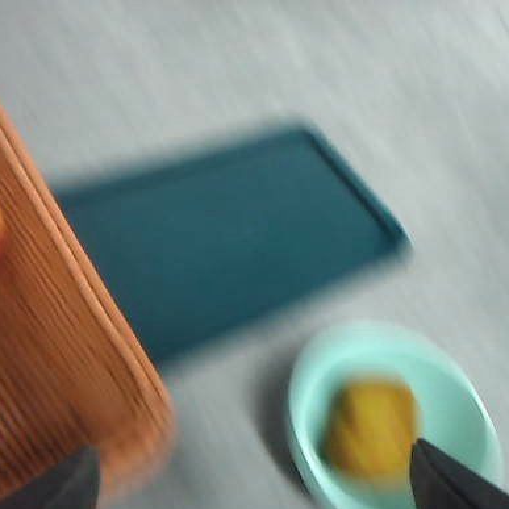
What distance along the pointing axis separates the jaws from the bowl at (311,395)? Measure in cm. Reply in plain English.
The approach depth from the fingertips to the bowl at (311,395) is about 21.2 centimeters.
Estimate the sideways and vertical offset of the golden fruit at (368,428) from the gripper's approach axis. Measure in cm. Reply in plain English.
The sideways and vertical offset from the gripper's axis to the golden fruit at (368,428) is 6.2 centimeters right and 10.6 centimeters down.
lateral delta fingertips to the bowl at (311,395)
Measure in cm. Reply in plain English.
Lining my fingers up with the bowl at (311,395) takes a sideways move of 3.1 centimeters right.
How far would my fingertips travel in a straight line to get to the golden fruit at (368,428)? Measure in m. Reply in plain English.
The golden fruit at (368,428) sits 0.226 meters from the gripper's fingertips.
